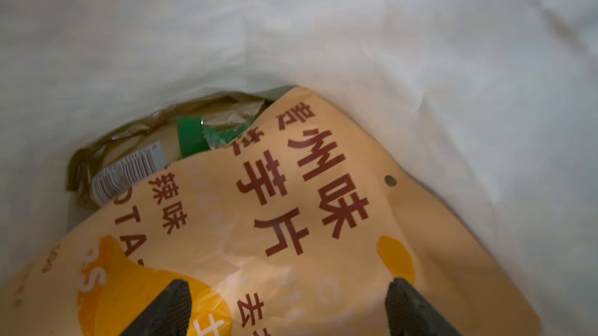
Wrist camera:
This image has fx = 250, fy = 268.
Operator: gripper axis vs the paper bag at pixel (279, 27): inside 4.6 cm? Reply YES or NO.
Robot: NO
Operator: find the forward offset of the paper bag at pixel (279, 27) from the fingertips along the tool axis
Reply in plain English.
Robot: That'd be 6.9 cm.
